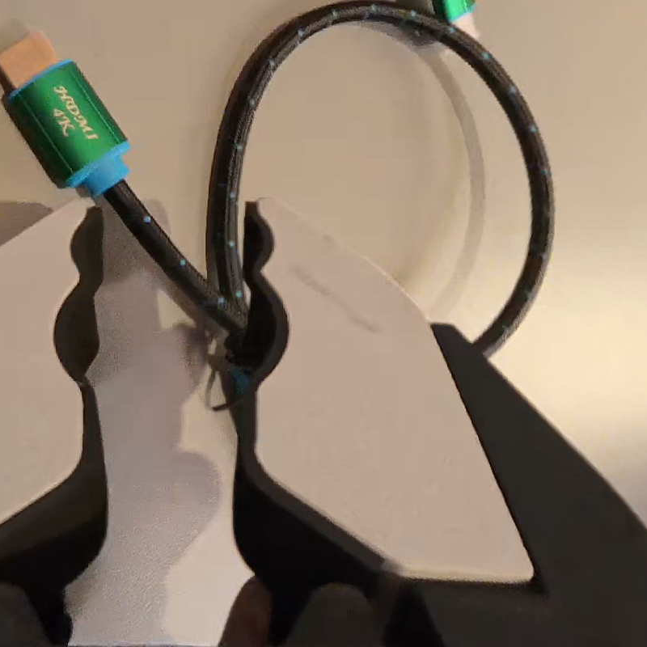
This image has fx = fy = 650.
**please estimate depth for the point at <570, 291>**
27.1 centimetres.

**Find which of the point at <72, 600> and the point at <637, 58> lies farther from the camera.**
The point at <637, 58>.

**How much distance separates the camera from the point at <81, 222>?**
10.9 centimetres.

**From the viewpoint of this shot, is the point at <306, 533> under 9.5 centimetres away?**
Yes.

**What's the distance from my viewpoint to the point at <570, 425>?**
27.0 centimetres.

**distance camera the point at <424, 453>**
8.1 centimetres.

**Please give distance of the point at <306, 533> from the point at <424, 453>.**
1.8 centimetres.

